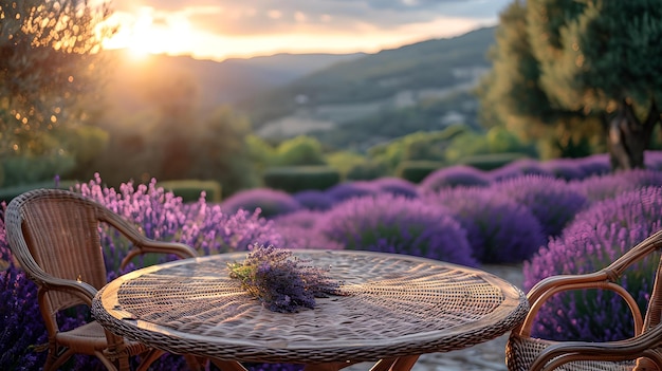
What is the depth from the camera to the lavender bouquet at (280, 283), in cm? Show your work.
Edges: (247, 255), (347, 295)
Real span parallel to the image plane ≈ 36.4 cm
Span in pixels = √((347 - 247)² + (295 - 255)²) = 108 px
Focal length ≈ 640 px
Depth = focal length × real span / span in pixels = 640 × 36.4 / 108 = 215.7 cm
